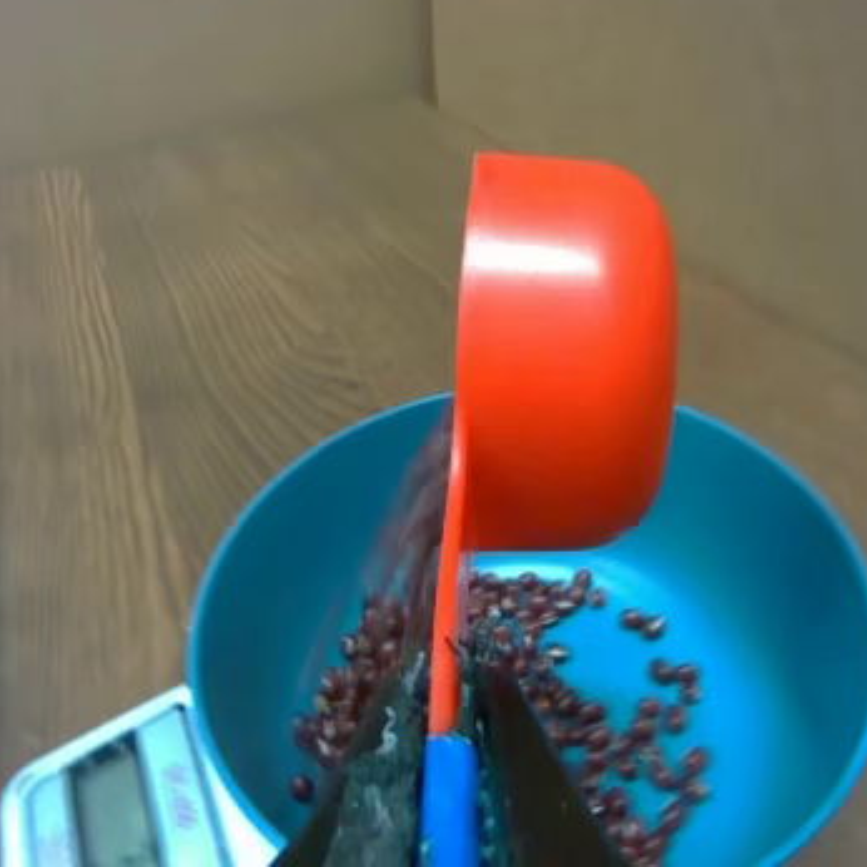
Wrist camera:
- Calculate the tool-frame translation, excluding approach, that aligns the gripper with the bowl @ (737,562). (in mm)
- right by 79 mm, down by 72 mm
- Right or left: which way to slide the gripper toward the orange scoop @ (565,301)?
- right
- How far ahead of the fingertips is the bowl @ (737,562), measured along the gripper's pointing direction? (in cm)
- 13.4 cm
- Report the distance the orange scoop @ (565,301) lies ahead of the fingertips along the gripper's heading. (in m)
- 0.024 m
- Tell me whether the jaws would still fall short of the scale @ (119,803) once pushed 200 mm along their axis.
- no
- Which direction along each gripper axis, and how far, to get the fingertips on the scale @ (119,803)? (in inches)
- left by 4.3 in, down by 5.6 in, forward by 4.1 in
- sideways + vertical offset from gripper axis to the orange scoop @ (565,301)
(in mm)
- right by 11 mm, up by 42 mm
